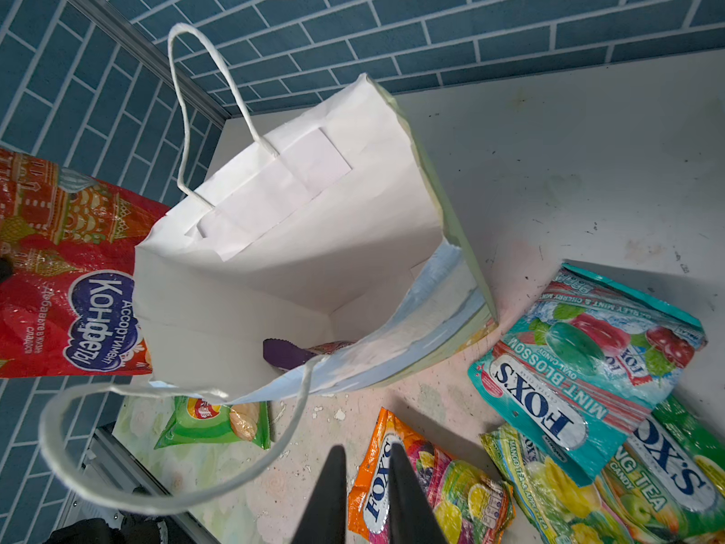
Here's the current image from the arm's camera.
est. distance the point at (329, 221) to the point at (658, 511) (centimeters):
34.0
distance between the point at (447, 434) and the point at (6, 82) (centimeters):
80.9
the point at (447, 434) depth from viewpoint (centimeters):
34.4
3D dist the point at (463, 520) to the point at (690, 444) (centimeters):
19.8
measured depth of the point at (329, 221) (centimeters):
25.1
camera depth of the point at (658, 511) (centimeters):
24.0
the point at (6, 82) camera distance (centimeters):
48.2
